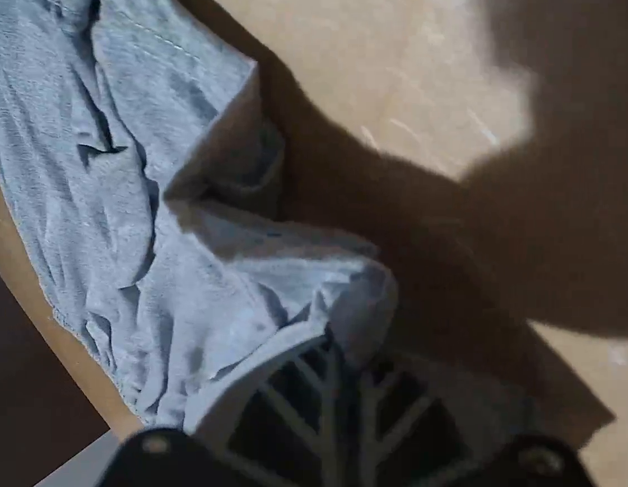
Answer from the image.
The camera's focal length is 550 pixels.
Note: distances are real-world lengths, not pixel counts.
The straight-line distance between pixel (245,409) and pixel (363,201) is 0.061 m.
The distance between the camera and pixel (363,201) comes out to 0.136 m.
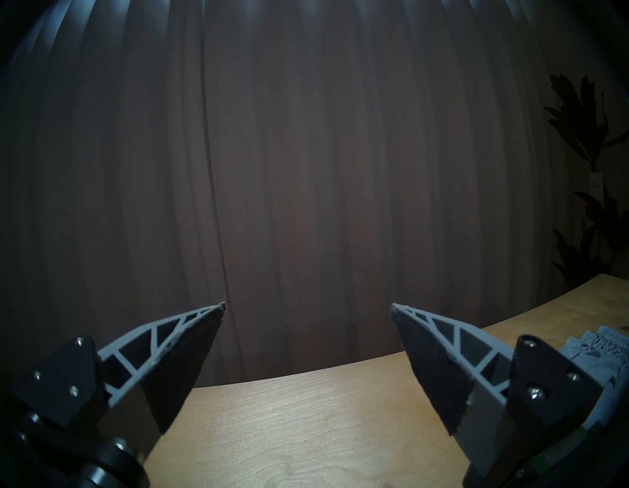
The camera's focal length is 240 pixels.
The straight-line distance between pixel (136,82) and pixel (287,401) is 1.060 m.
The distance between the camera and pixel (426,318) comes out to 0.086 m.
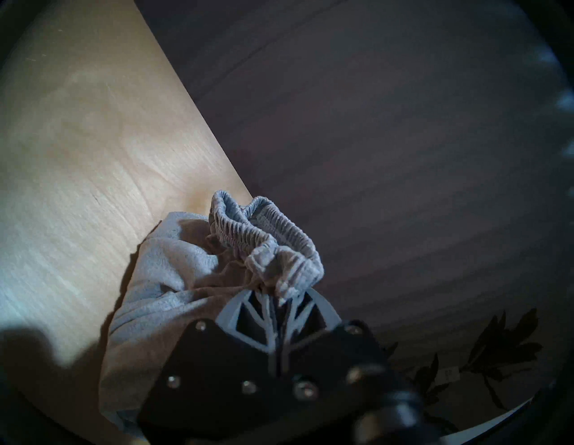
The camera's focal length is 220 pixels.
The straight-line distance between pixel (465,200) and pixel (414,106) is 0.435 m.
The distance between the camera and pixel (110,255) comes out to 0.155 m.
